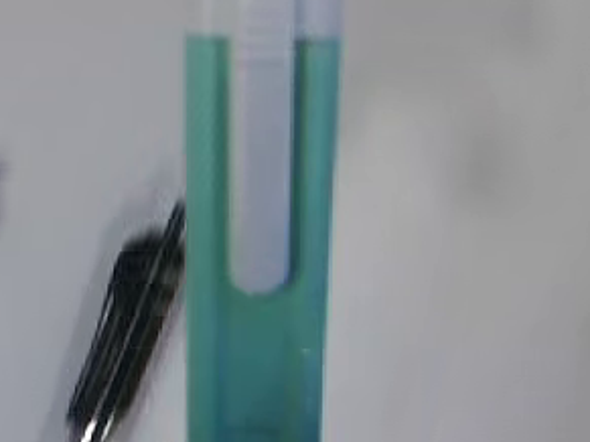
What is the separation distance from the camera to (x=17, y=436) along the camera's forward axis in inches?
9.52

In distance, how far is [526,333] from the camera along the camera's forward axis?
25.8 cm

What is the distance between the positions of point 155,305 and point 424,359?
0.233 feet

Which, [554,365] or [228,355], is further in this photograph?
[554,365]

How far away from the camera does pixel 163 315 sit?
0.788 ft

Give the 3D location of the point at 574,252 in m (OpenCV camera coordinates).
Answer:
(0.072, 0.008, 0.259)

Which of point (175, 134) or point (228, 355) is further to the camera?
point (175, 134)

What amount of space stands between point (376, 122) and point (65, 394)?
0.337ft

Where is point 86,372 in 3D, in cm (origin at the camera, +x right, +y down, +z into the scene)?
(-5.1, 3.7, 23.9)

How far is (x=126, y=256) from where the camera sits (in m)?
0.238

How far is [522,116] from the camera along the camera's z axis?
256 mm

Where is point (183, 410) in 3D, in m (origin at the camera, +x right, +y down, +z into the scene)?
(-0.028, 0.048, 0.248)

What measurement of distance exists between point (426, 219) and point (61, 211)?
0.091 m

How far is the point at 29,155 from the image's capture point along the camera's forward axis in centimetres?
24.1

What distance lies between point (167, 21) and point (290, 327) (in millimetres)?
156

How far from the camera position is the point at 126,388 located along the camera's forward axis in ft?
0.780

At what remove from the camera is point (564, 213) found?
25.8 cm

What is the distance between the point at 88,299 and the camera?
24.4 centimetres

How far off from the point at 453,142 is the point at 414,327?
0.157ft

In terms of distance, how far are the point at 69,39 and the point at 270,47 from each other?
0.512 feet

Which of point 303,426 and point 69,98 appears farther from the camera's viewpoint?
point 69,98
